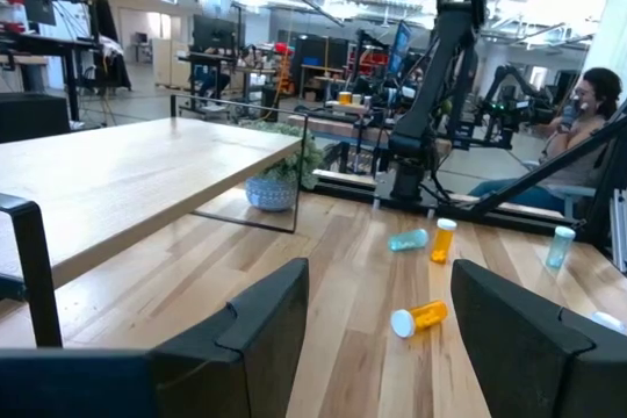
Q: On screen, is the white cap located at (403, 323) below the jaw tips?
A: yes
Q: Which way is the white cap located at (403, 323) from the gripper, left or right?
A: right
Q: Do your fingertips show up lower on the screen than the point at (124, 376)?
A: no
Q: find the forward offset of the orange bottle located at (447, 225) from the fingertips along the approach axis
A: 40.4 cm
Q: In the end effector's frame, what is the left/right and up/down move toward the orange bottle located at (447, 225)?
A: right 12.3 cm / down 14.7 cm
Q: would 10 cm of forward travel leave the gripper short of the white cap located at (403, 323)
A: yes
